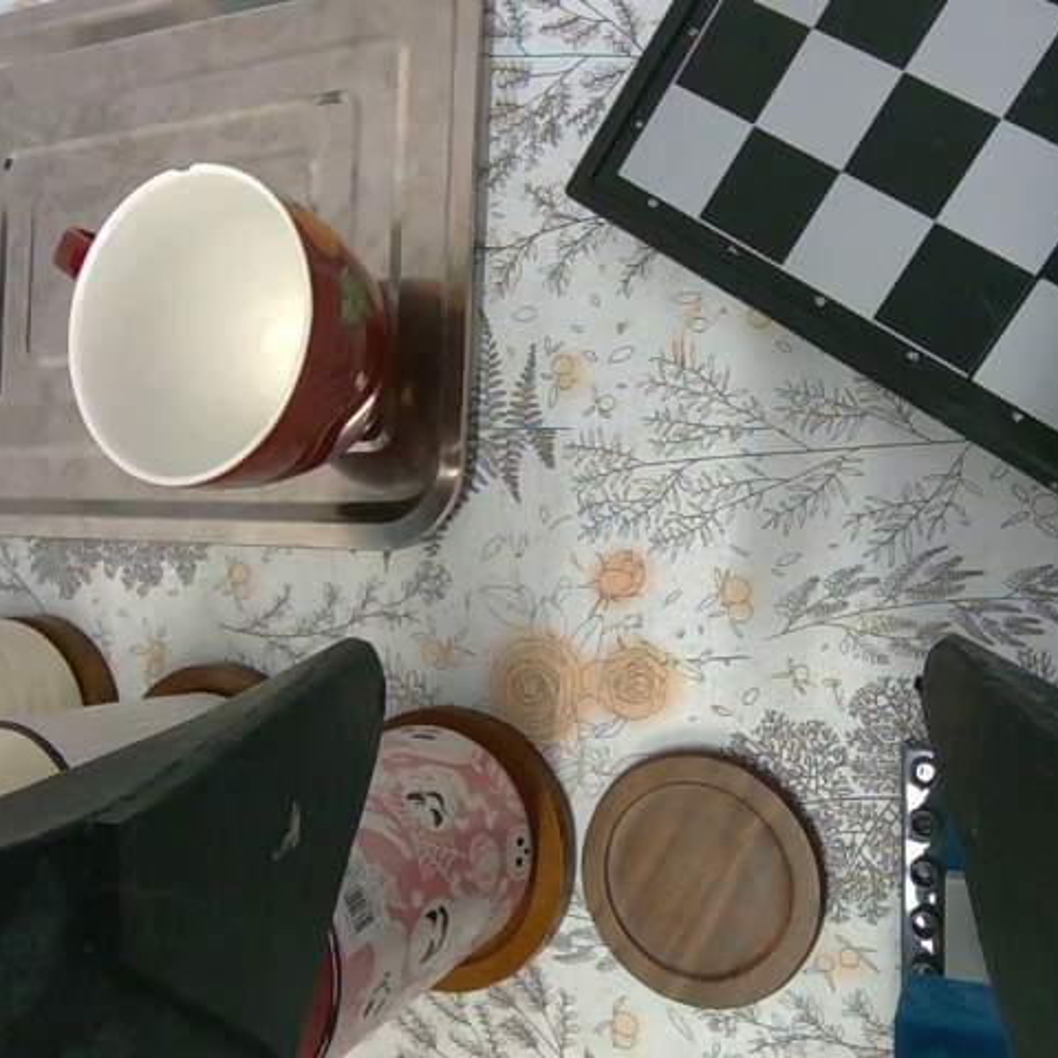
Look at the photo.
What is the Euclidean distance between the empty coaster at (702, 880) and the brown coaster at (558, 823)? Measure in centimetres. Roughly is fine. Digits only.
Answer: 6
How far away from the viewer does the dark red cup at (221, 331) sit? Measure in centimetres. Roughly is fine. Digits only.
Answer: 39
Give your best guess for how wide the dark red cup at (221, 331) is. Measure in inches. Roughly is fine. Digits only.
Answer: 5
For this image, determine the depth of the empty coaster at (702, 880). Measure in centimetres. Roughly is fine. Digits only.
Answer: 34
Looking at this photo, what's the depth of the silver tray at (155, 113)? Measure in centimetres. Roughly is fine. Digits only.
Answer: 44
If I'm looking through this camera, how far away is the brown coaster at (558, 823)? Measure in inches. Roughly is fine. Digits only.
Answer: 14
